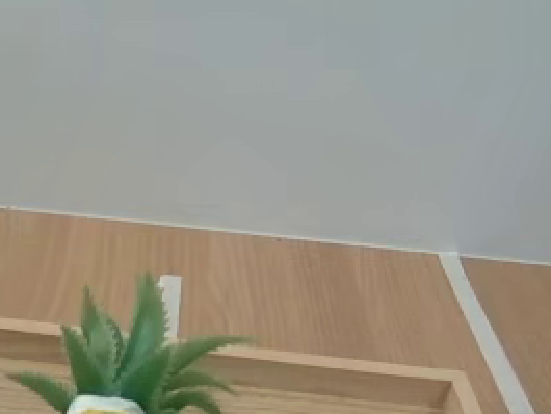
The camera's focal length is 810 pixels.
depth at the point at (219, 138)	47 cm
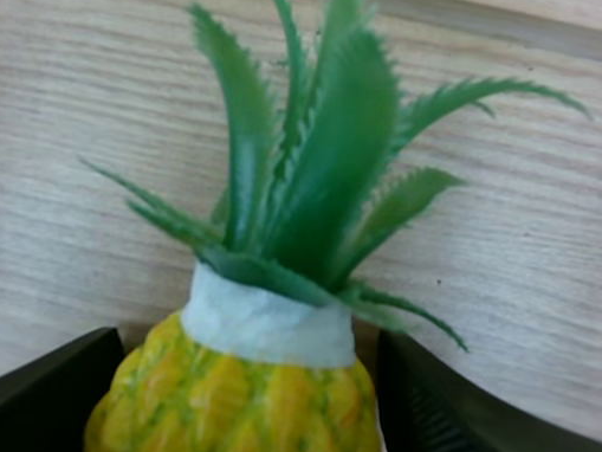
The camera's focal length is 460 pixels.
depth at the point at (128, 284)	12 cm
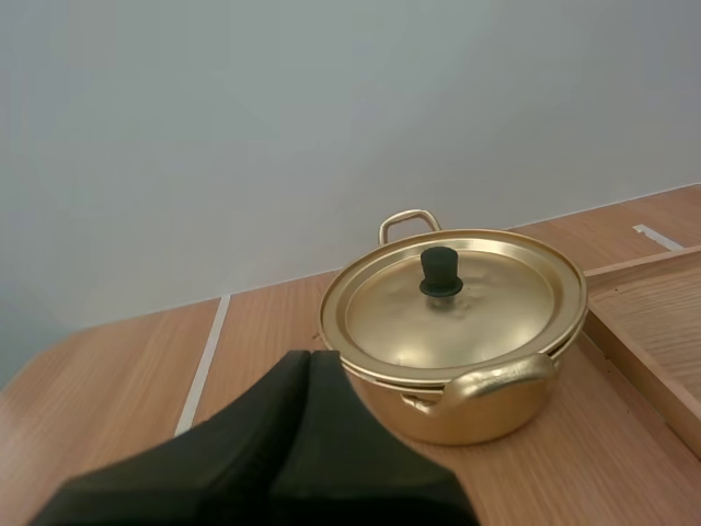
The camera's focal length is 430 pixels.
depth at the pot at pixel (459, 384)	20 cm
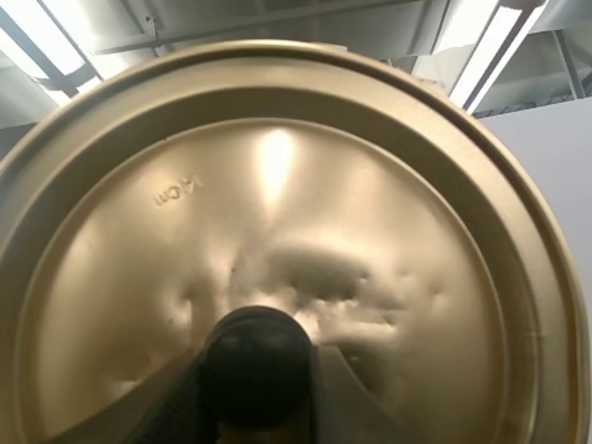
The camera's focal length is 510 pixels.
depth at the lid at pixel (255, 219)	15 cm
